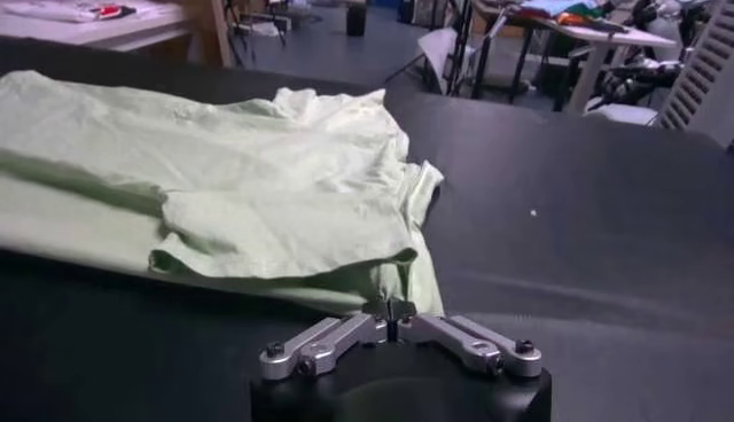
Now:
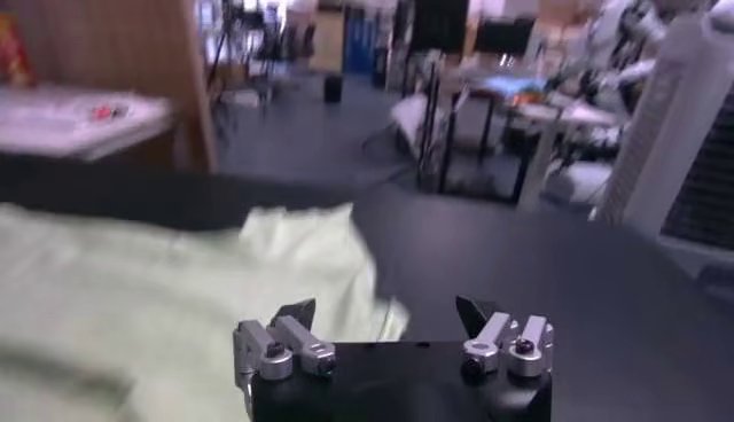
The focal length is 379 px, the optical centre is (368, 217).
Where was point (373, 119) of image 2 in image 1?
[397, 54]
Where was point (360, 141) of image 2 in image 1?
[384, 76]
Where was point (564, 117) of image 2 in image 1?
[617, 37]
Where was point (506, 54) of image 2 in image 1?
out of view
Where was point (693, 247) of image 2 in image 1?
out of view
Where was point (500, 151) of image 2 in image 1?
[532, 93]
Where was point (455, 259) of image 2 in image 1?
[496, 154]
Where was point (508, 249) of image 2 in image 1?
[556, 148]
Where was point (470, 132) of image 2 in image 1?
[501, 72]
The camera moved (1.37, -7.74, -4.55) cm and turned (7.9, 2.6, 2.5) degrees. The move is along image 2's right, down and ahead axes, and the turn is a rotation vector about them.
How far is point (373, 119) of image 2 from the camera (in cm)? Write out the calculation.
In image 1: (397, 54)
Lens distortion: small
With the camera's turn undone = (397, 54) rotated by (-7.9, -2.6, -2.5) degrees = (373, 112)
Parallax in y = 112 − 119 = -7 px, too small to triangulate
Depth by eye ≈ 454.2 cm
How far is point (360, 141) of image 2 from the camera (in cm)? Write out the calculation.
In image 1: (384, 76)
Lens distortion: small
With the camera's turn undone = (384, 76) rotated by (-7.9, -2.6, -2.5) degrees = (362, 133)
Parallax in y = 133 − 141 = -8 px, too small to triangulate
Depth by eye ≈ 370.4 cm
